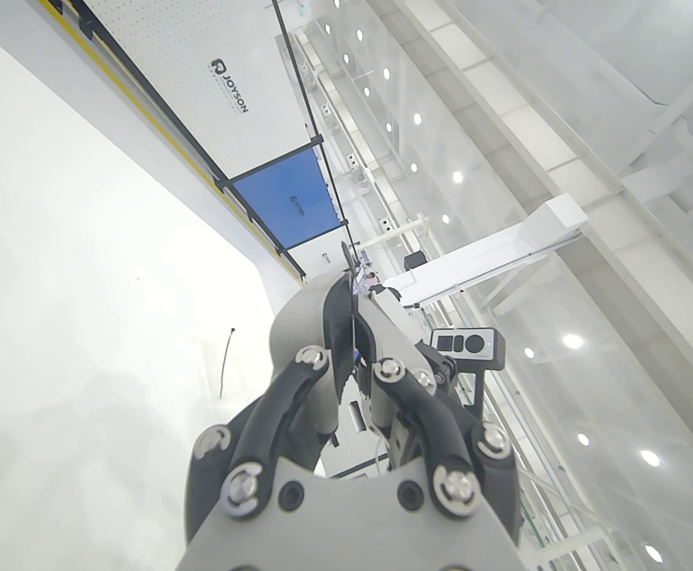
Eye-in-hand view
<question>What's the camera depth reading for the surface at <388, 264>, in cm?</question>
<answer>About 484 cm.</answer>
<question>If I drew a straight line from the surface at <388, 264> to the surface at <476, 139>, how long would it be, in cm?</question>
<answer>About 221 cm.</answer>
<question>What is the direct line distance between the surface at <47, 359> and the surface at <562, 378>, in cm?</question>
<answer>About 465 cm.</answer>
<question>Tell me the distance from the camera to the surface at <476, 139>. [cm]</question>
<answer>About 336 cm.</answer>
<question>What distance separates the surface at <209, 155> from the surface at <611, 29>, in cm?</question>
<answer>About 304 cm.</answer>
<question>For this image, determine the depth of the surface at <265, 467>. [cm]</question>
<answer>About 7 cm.</answer>
